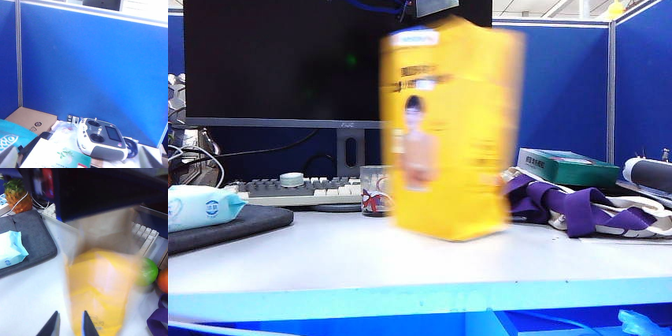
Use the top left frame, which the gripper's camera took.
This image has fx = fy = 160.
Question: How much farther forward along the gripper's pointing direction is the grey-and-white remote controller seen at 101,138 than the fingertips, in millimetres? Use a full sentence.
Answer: The remaining forward travel before the fingers are even with the grey-and-white remote controller seen at 101,138 is 286mm.

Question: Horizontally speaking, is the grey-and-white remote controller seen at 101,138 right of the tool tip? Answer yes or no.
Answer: Yes.

